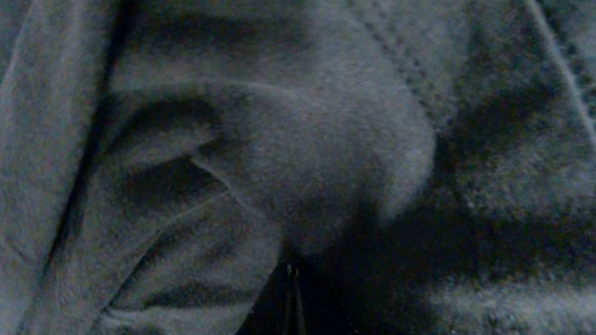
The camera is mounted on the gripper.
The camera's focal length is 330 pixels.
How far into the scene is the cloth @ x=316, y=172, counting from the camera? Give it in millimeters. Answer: About 89 mm.
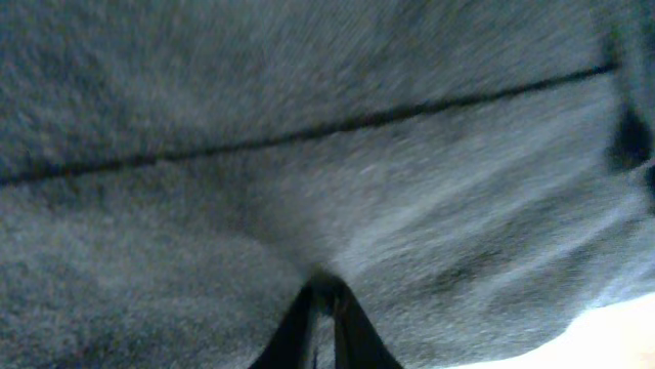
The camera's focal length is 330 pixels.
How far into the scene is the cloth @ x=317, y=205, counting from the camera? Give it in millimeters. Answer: About 82 mm.
